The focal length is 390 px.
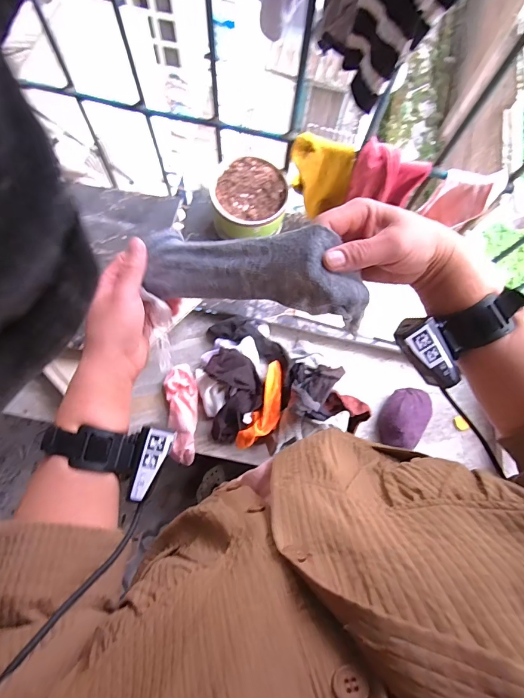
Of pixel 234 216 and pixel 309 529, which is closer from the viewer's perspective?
pixel 309 529

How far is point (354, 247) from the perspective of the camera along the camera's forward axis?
0.976 ft

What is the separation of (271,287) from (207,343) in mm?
409

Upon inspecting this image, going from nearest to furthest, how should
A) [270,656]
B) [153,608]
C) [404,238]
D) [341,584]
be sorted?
[270,656] < [341,584] < [153,608] < [404,238]

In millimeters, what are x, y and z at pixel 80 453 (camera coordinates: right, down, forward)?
(-151, 87, 325)

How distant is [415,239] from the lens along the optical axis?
0.305 metres

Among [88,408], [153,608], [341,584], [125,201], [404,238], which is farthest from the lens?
[125,201]

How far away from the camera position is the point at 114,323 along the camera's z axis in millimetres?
350

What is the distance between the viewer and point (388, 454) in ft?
1.326

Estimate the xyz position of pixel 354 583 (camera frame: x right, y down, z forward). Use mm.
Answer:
(52, 131, 219)

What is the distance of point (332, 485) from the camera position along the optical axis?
30.7 cm

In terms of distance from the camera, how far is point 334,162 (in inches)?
22.91

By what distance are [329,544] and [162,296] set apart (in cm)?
25.8

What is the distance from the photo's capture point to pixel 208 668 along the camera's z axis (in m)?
0.183

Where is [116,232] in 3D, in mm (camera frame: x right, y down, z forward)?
(-264, -212, 710)

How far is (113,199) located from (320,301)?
603mm

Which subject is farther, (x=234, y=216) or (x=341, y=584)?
(x=234, y=216)

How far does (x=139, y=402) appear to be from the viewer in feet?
2.175

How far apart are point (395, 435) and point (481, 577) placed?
1.529ft

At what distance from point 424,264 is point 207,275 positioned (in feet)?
0.601

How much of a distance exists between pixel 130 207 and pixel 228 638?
72.1cm

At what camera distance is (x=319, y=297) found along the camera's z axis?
11.82 inches
